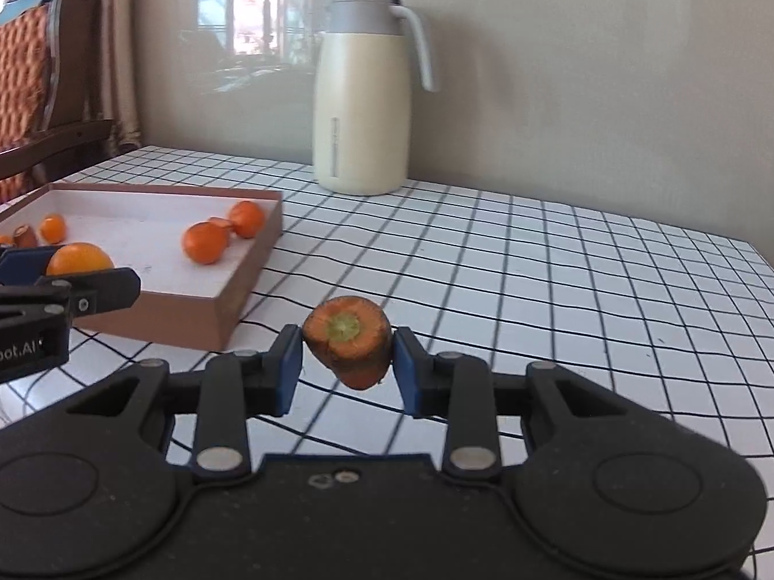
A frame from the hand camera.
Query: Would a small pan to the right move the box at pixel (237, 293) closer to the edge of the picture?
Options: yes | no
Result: yes
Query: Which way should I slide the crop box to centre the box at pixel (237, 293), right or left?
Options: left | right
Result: left
